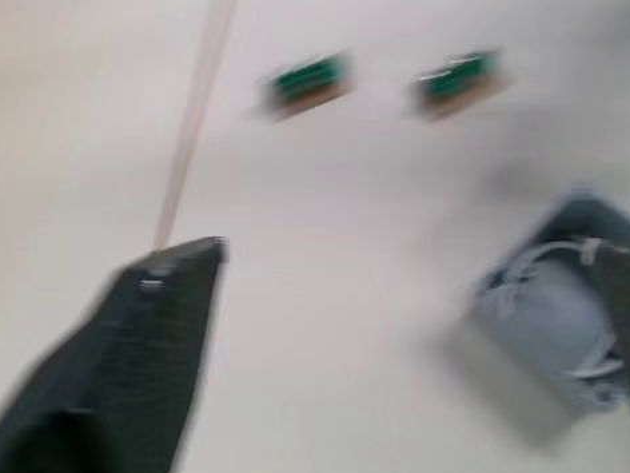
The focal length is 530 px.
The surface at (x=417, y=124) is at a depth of 30 centimeters.
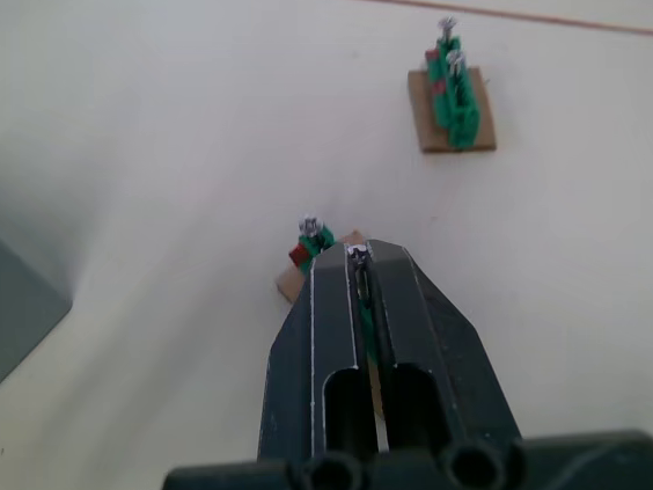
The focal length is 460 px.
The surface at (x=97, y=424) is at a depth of 12 centimeters.
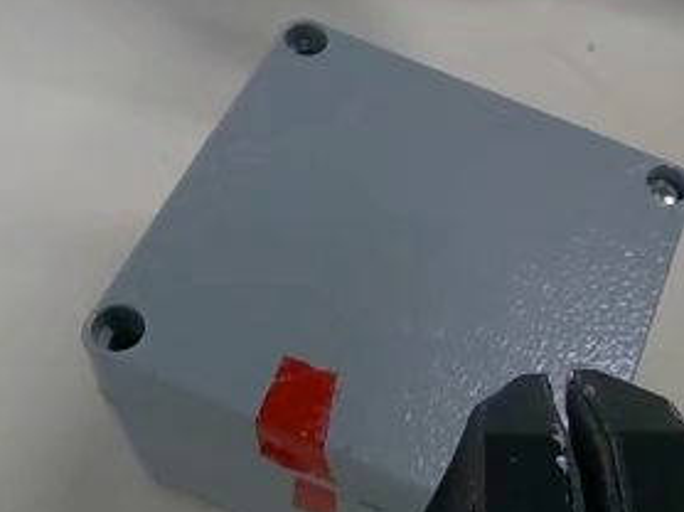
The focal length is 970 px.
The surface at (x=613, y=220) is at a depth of 15 centimeters.
